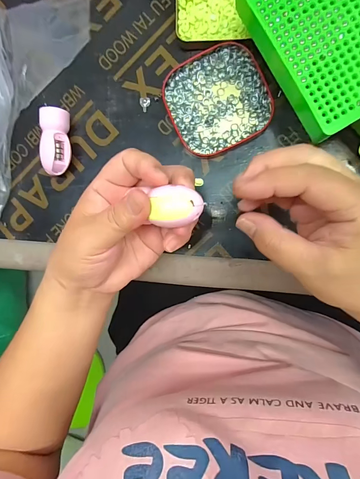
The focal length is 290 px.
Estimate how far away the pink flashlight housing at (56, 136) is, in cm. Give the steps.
Endpoints: (54, 106), (55, 176)
Actual span ≈ 7.6 cm
Span in pixels = √((55 − 54)² + (176 − 106)²) = 70 px
Distance from the camera = focal length × actual span ÷ span in pixels = 290 × 7.6 ÷ 70 = 31.5 cm
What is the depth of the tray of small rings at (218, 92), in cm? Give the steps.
Endpoints: (171, 121), (264, 76)
Actual span ≈ 10.8 cm
Span in pixels = √((264 − 171)² + (121 − 76)²) = 103 px
Distance from the camera = focal length × actual span ÷ span in pixels = 290 × 10.8 ÷ 103 = 30.4 cm
